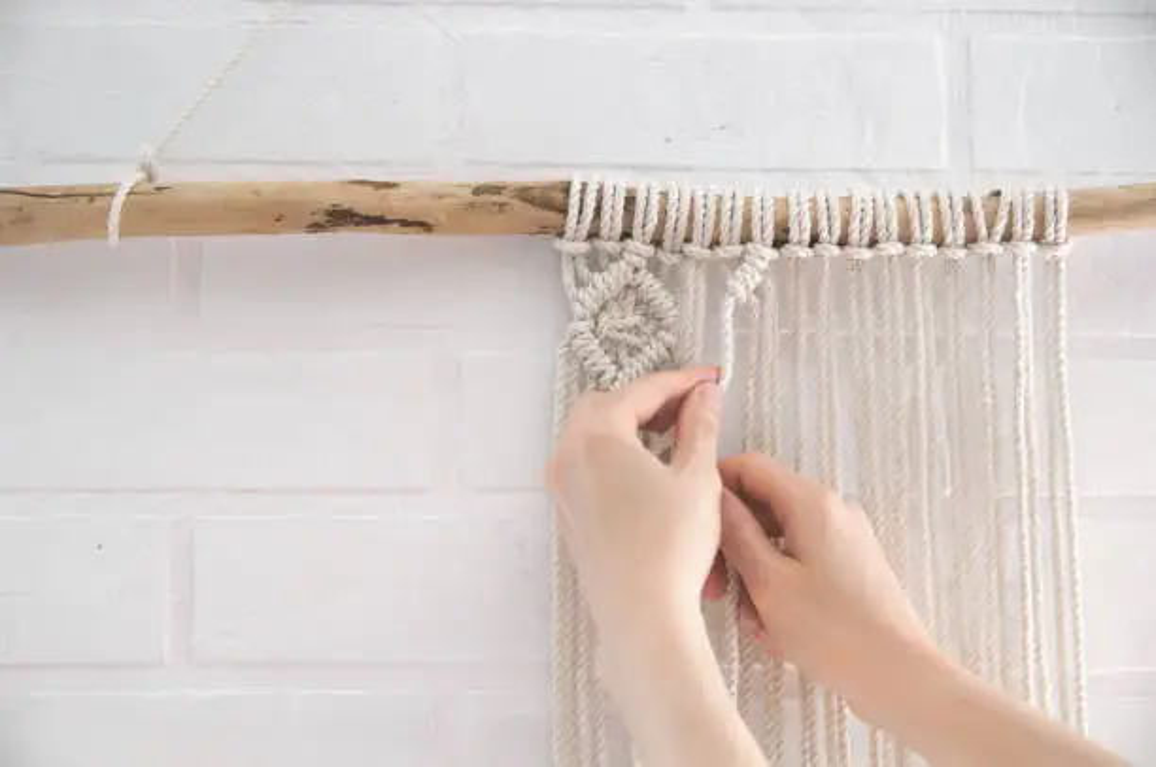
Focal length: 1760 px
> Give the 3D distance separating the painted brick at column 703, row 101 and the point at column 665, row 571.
About 24.3 centimetres, straight-line.
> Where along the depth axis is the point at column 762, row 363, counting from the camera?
Roughly 83.2 centimetres from the viewpoint.
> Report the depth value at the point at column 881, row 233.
About 81.0 centimetres.
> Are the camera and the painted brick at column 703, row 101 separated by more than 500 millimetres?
yes
